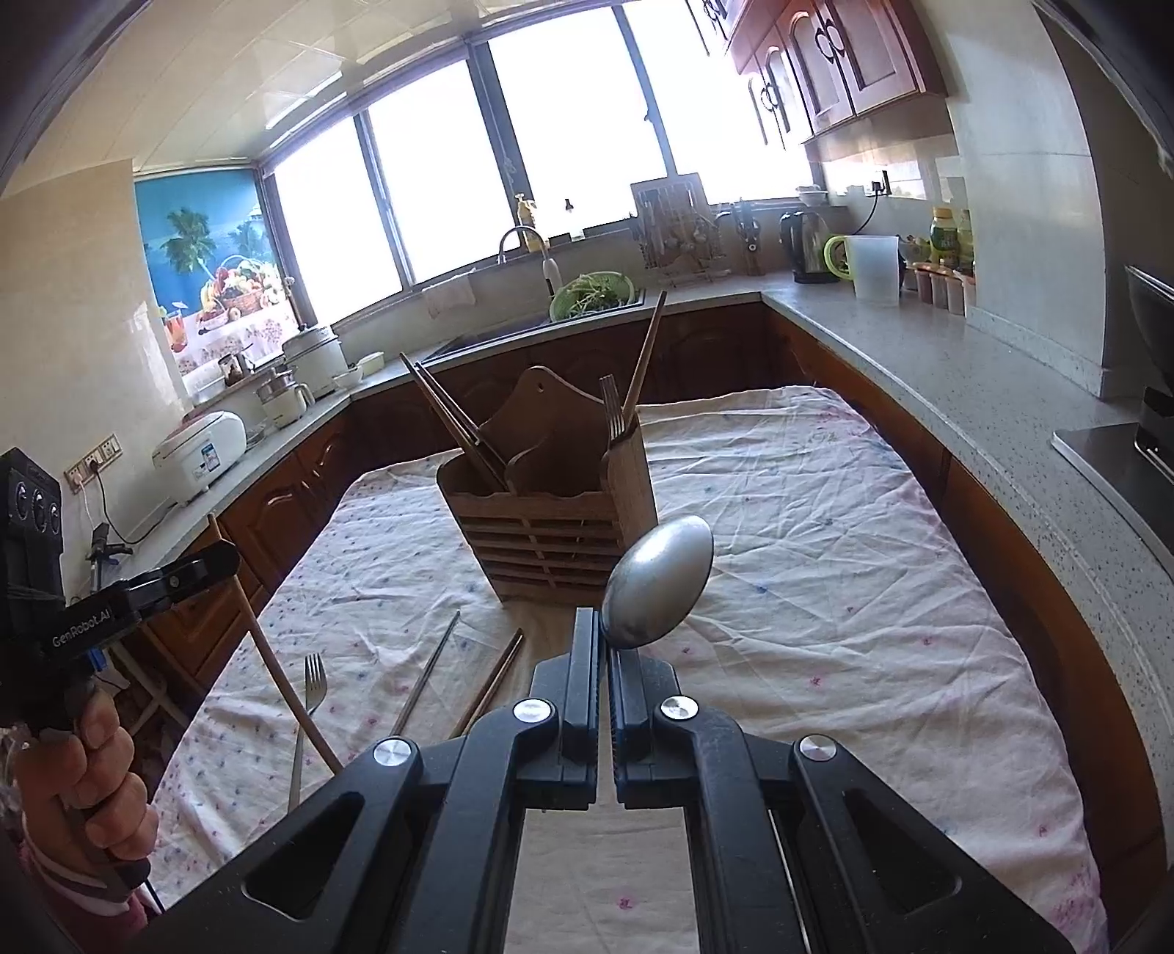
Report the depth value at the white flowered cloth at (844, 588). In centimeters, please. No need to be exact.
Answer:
31 cm
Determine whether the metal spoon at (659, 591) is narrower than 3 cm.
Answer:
yes
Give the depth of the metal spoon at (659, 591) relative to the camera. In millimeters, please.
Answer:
98 mm
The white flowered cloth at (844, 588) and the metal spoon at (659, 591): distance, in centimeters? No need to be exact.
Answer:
28 cm
